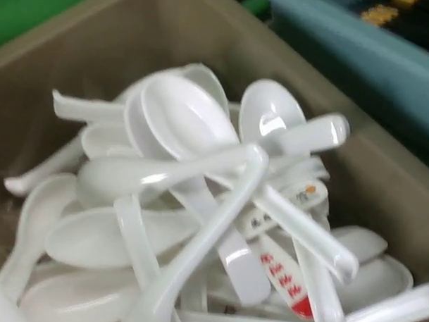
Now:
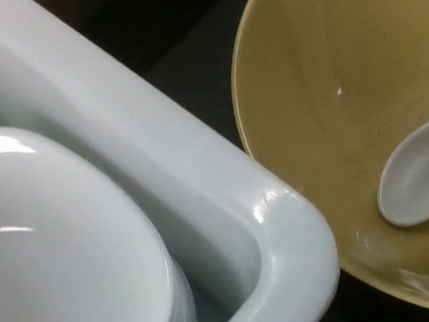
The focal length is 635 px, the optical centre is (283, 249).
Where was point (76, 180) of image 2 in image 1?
out of view
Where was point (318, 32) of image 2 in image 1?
out of view
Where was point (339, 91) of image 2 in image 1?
out of view
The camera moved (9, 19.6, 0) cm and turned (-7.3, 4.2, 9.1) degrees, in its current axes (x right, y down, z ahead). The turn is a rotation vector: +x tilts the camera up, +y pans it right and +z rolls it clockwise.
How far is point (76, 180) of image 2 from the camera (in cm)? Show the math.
Same point in image 1: out of view, so can't triangulate
Depth ~ 23.5 cm
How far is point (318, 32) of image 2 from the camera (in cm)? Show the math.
Same point in image 1: out of view, so can't triangulate
Depth ~ 32.1 cm
